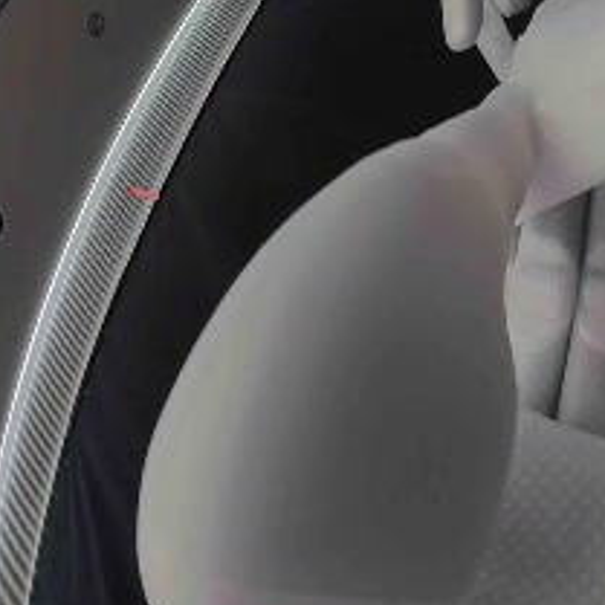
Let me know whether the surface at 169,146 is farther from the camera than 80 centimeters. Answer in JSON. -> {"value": true}
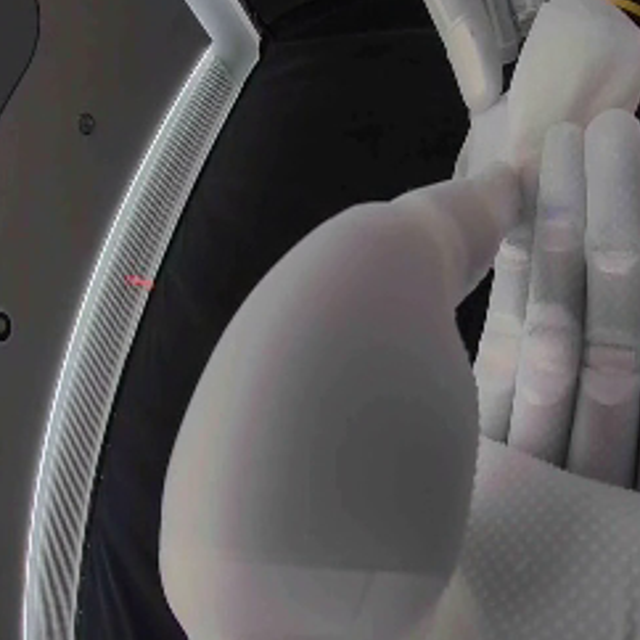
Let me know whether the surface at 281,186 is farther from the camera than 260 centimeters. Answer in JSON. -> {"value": false}
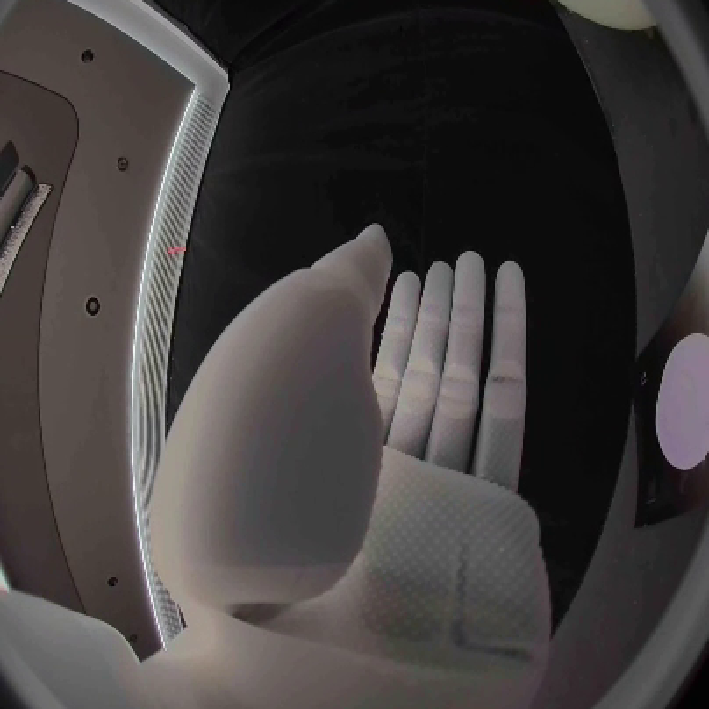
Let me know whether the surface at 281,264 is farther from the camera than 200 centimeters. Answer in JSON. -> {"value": false}
